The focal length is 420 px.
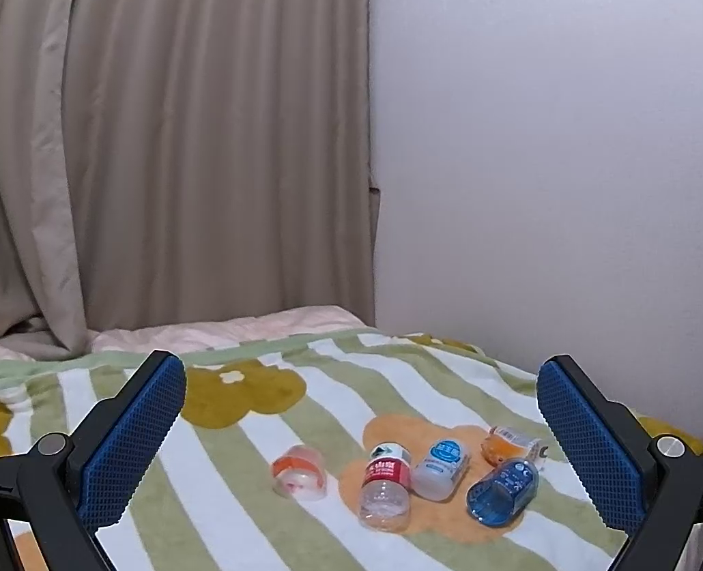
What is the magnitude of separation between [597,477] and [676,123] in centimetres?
79.1

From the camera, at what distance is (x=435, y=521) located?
48.4cm

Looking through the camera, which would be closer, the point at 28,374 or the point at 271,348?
the point at 28,374

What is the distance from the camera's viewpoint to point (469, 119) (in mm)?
956

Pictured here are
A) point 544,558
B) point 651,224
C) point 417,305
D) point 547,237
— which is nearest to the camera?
point 544,558

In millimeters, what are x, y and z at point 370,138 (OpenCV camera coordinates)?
(58, -461, 1276)

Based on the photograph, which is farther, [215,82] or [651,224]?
[215,82]

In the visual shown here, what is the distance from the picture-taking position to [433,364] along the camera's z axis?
850mm

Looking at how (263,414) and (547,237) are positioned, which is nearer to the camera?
(263,414)

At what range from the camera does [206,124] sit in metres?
1.062

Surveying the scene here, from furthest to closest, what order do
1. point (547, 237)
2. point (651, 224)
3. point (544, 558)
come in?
point (547, 237) > point (651, 224) > point (544, 558)

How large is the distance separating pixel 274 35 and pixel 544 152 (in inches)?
32.71

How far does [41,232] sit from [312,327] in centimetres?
75.4

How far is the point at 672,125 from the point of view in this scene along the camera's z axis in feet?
1.859

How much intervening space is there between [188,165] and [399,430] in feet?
2.829

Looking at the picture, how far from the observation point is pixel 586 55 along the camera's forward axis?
67.2cm

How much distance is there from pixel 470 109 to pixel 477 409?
70.3cm

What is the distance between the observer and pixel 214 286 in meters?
1.164

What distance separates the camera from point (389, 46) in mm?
1131

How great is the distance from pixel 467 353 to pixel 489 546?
1.674 feet

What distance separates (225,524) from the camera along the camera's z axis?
46.6 centimetres

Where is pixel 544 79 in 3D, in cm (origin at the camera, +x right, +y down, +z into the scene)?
(41.9, -44.0, 76.7)

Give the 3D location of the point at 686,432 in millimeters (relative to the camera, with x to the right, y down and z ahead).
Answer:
(663, 314, 610)
